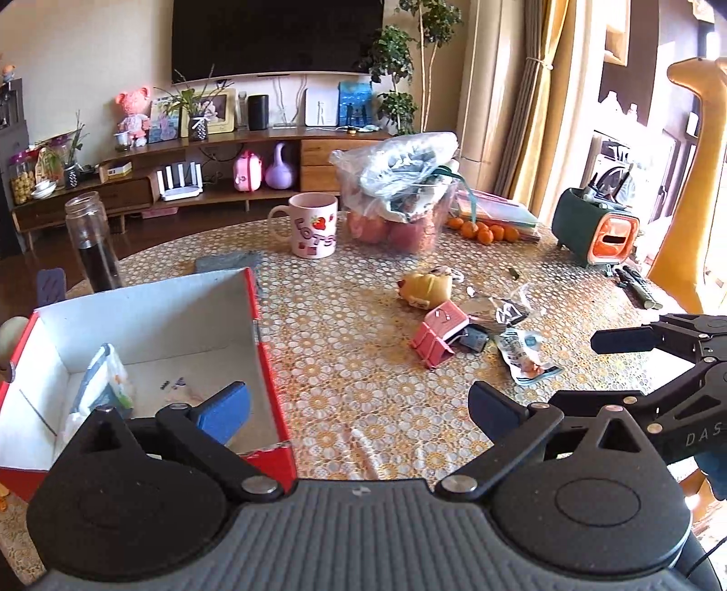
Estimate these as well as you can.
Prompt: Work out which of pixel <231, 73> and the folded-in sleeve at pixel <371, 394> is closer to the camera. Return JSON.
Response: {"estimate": null}

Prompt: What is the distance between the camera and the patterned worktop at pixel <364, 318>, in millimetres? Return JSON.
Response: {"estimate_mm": 448}

